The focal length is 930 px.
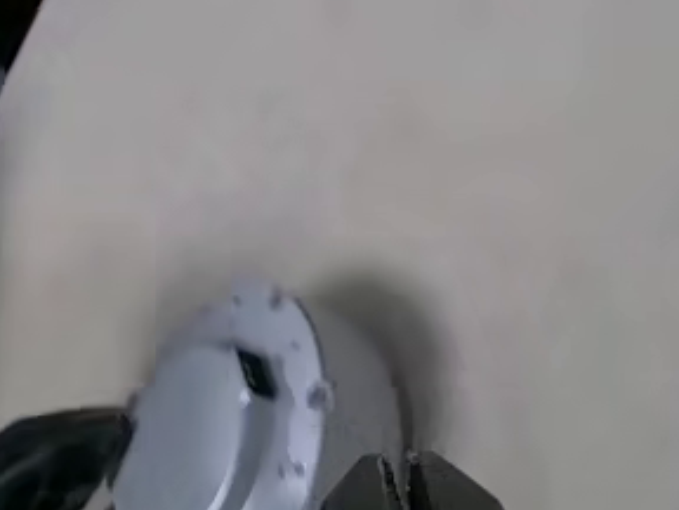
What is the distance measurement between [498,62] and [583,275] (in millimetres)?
71

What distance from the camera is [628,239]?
190mm

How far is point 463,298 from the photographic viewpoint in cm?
22.1

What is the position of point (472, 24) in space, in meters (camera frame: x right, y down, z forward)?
(0.035, -0.061, 0.256)

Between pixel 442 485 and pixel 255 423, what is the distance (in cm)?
12.3

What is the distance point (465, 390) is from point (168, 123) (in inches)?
8.80

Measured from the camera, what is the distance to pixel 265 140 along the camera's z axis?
0.323m

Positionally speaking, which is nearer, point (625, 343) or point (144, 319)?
point (625, 343)

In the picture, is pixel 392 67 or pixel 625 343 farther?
pixel 392 67

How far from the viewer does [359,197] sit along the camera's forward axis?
0.268m

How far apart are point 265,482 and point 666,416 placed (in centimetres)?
8.4

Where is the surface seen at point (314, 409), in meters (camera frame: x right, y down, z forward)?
(-0.005, 0.033, 0.199)

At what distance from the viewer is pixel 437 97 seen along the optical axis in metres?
0.257

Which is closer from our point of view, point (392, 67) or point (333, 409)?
point (333, 409)

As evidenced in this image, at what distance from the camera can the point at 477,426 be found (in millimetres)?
204

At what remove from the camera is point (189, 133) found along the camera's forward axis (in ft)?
1.220

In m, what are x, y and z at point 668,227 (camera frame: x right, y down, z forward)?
(0.063, -0.005, 0.183)

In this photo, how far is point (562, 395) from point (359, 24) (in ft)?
0.513

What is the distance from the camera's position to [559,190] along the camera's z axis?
0.687ft

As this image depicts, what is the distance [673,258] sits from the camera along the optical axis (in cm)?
18.0

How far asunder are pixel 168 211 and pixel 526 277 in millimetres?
190
